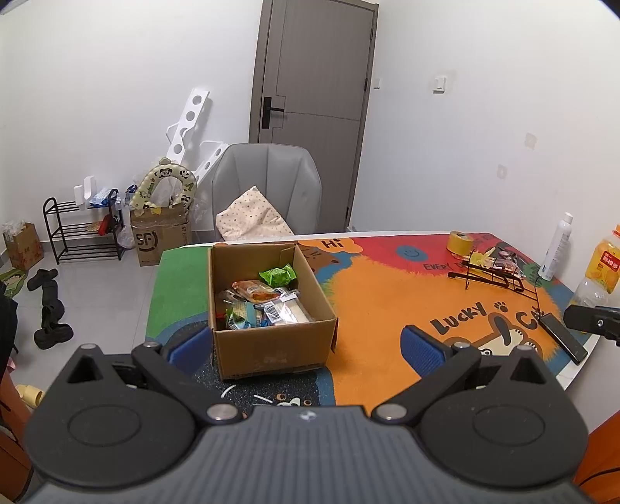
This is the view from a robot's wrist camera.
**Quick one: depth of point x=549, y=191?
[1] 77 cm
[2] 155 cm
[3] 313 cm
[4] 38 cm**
[1] 77 cm

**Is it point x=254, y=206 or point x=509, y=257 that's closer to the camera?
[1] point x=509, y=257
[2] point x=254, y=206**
[1] point x=509, y=257

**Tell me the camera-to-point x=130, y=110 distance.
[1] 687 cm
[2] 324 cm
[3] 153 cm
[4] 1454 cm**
[3] 153 cm

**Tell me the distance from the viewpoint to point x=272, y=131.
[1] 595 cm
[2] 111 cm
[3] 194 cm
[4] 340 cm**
[3] 194 cm

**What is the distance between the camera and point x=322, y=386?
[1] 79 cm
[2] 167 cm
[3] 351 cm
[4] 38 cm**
[4] 38 cm

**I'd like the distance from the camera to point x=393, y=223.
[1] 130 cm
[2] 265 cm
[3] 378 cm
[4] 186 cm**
[4] 186 cm

